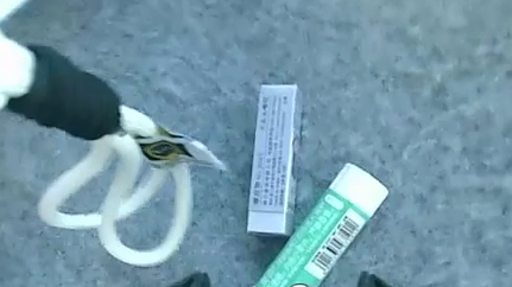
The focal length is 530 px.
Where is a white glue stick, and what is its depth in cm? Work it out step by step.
Location: (305, 261)
Opposite edges: (284, 248), (325, 278)
Apparent span = sqrt((325 - 284)^2 + (278 - 248)^2) = 51 px
Actual span ≈ 1.9 cm
Distance from the camera = focal length * actual span / apparent span = 530 * 1.9 / 51 = 19.7 cm
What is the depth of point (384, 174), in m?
0.216
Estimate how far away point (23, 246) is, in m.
0.251
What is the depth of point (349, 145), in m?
0.222
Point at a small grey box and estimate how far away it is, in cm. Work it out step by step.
Location: (273, 158)
Opposite edges: (268, 233), (282, 85)
Apparent span = sqrt((282 - 268)^2 + (233 - 85)^2) = 149 px
Actual span ≈ 6.1 cm
Distance from the camera = focal length * actual span / apparent span = 530 * 6.1 / 149 = 21.7 cm
